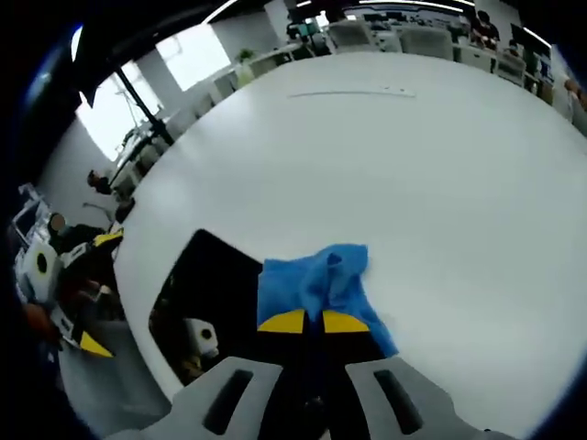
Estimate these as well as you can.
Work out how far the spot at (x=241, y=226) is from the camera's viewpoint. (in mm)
204 millimeters
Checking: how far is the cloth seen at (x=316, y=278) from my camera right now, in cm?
10.8 centimeters
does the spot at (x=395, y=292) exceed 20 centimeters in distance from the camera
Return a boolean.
false
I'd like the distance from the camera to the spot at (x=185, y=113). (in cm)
295.1 centimeters
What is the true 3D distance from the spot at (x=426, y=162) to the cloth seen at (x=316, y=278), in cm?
17.5 centimeters
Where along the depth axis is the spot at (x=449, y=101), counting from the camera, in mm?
236 millimeters
